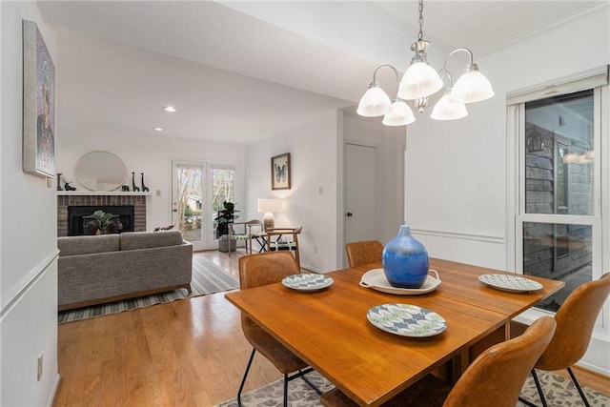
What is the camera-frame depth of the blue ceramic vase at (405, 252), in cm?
130.8
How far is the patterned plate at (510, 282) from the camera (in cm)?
141.8
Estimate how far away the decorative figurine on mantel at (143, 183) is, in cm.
550.4
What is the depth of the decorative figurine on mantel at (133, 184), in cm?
544.5
